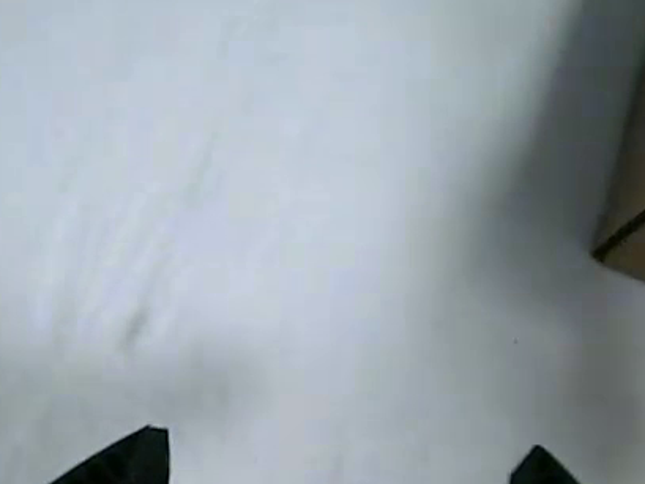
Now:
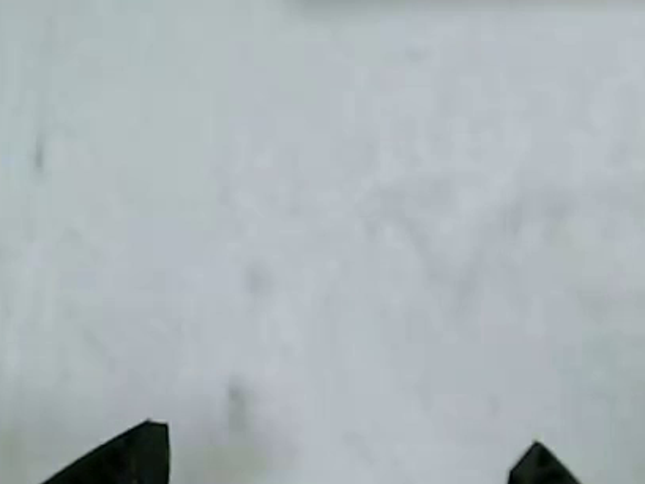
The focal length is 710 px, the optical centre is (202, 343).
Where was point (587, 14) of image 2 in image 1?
out of view
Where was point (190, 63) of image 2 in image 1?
[335, 301]
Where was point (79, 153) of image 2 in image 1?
[179, 356]
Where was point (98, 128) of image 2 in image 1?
[210, 334]
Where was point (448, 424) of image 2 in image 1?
out of view
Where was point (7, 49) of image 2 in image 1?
[141, 188]
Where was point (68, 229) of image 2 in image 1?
hidden
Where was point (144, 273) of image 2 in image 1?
out of view
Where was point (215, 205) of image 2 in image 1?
out of view
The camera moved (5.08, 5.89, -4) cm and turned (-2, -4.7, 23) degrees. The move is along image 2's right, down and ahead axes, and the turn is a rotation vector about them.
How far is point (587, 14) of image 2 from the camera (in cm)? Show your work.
Match in image 1: out of view, so can't triangulate
Depth by eye ≈ 23.3 cm
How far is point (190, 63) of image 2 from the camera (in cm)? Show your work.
Match in image 1: (335, 301)
Lens distortion: small
With the camera's turn undone = (335, 301) rotated by (2, 4.7, -23) degrees = (363, 214)
Parallax in x = 363 - 190 = 173 px
Pixels from centre = 363 - 202 = 161 px
Depth = (focal length × move right - pixels from centre × move ahead) / parallax = (710 × 5.08 - 161 × (-4)) / 173 = (3606.8 - (-644)) / 173 = 4250.8 / 173 = 24.6 cm
